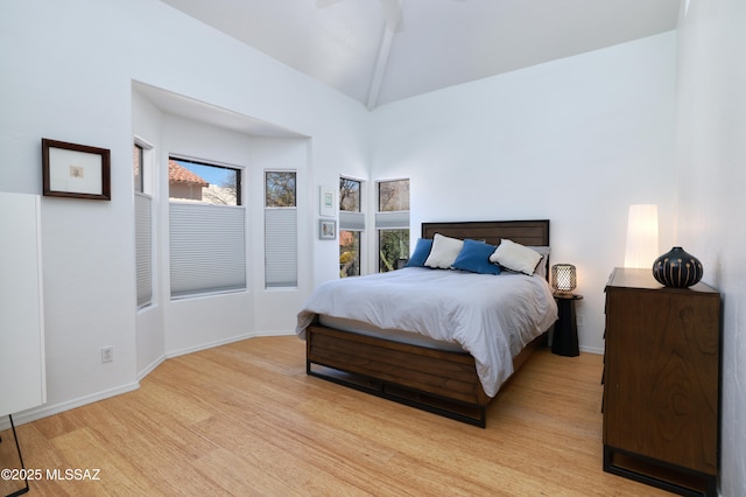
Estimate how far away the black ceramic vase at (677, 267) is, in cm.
171.0
